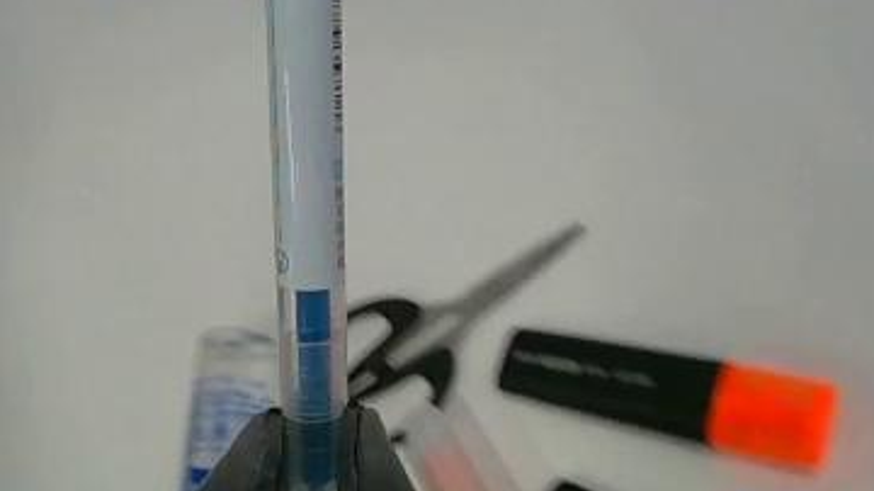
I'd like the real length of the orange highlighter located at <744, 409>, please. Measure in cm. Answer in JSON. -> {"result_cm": 10.2}
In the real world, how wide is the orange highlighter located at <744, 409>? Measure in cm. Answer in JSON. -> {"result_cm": 2.4}
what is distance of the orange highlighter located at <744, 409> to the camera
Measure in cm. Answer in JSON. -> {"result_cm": 28.3}
